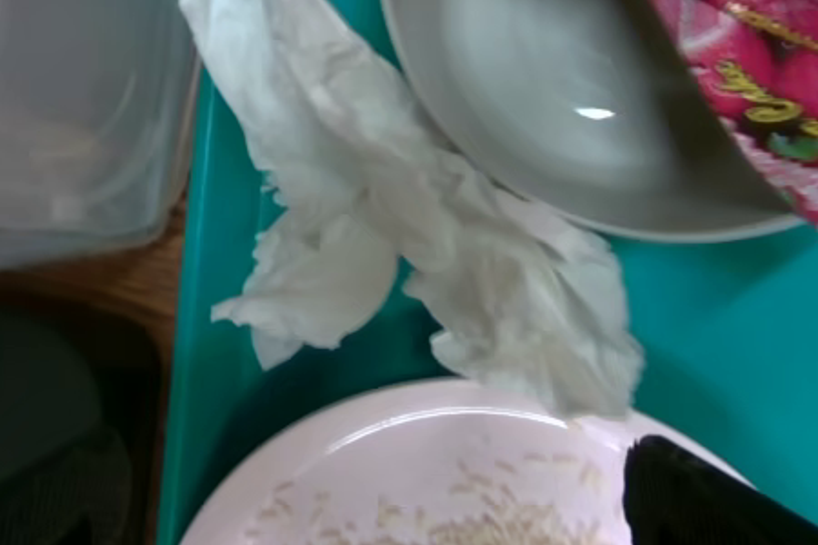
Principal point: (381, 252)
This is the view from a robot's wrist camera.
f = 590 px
Q: Write the position of the white tissue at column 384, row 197 relative to the camera as x, y, z, in centimetres, using the axes x right, y up, z forward.
A: (0.1, 1.2, 13.0)
